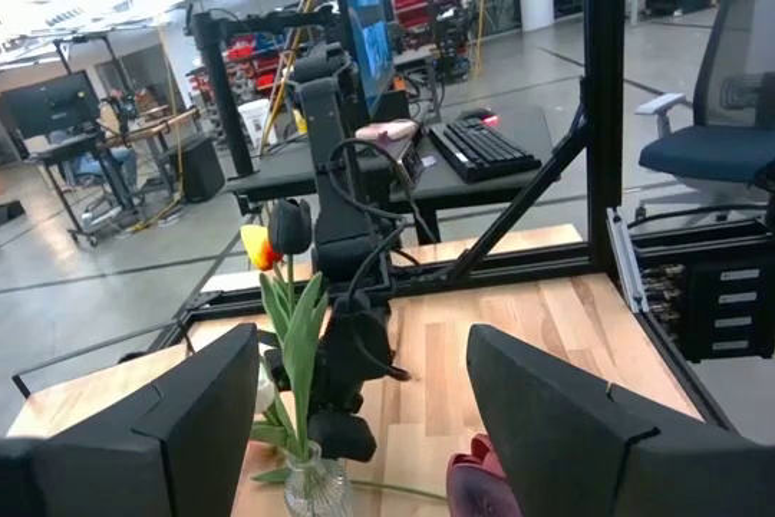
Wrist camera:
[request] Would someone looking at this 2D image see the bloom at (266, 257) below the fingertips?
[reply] no
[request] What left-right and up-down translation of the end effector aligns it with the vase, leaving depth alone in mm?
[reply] left by 16 / down by 269
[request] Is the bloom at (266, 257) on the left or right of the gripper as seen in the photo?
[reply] left
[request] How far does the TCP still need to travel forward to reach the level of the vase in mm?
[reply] 218
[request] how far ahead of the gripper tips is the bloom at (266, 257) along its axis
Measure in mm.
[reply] 303
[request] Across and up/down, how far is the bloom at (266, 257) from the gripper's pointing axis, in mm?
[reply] left by 63 / down by 85
